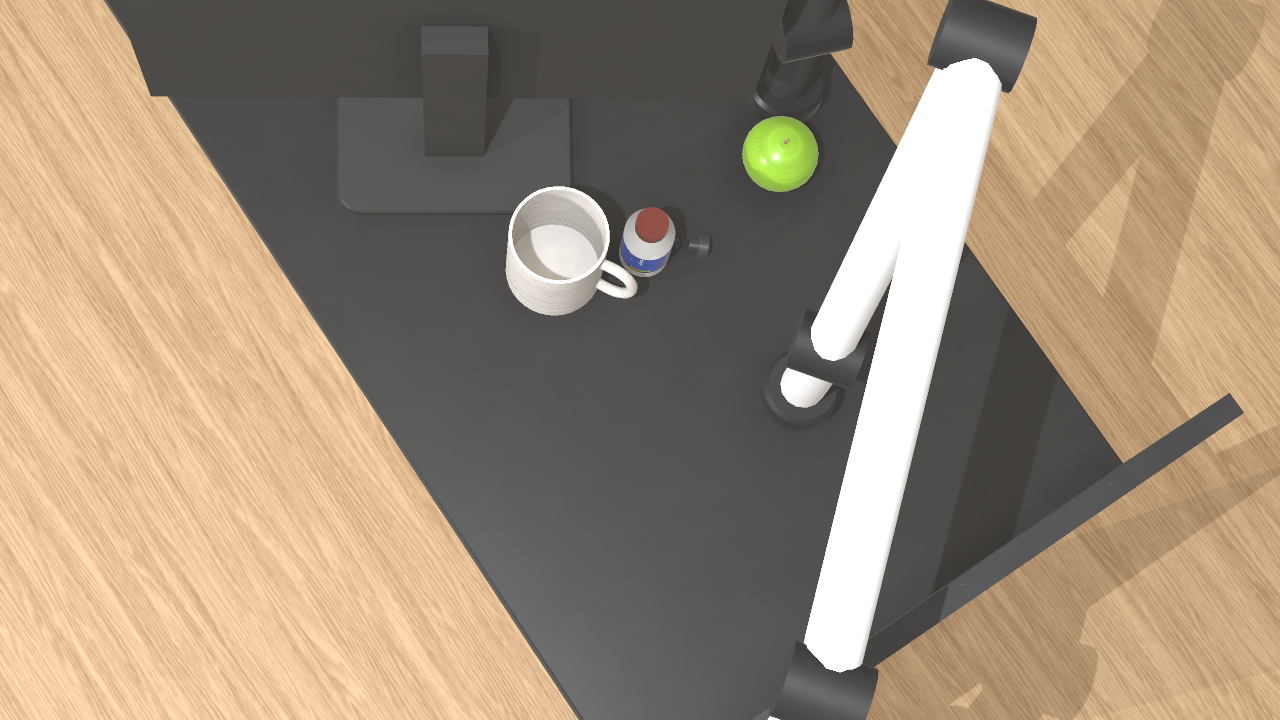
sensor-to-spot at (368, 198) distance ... 2.18 meters
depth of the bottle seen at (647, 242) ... 2.11 meters
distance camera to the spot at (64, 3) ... 3.09 meters
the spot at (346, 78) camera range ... 2.06 meters
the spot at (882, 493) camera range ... 1.57 meters
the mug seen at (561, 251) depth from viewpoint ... 2.19 meters
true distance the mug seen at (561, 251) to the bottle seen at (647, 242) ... 0.11 meters
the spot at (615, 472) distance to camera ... 2.15 meters
